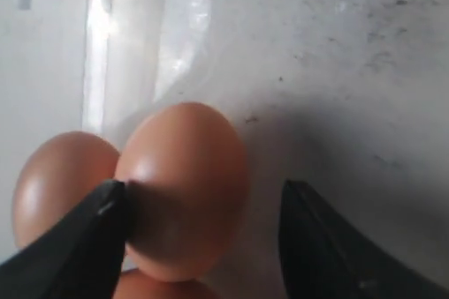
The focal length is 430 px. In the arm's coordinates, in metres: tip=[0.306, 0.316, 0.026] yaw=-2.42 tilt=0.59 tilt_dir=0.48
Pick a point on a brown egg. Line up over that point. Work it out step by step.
Brown egg: pixel (74, 161)
Where the gripper would land: (206, 210)
Error right in the picture ≈ -0.047 m
Error up in the picture ≈ 0.005 m
Picture right, in the arm's axes = (cos(yaw), sin(yaw)) = (cos(-2.42), sin(-2.42)) = (-0.751, -0.661)
Picture up, in the arm's axes = (-sin(yaw), cos(yaw)) = (0.661, -0.751)
Move = error right × picture right + error up × picture up = -0.047 × (-0.751, -0.661) + 0.005 × (0.661, -0.751) = (0.039, 0.027) m
New position = tip + move = (0.306, 0.316) + (0.039, 0.027) = (0.345, 0.343) m
Distance to move = √(0.039² + 0.027²) = 0.047 m
Lined up before moving (within 0.02 m)? 0.047 ≥ 0.02, so no
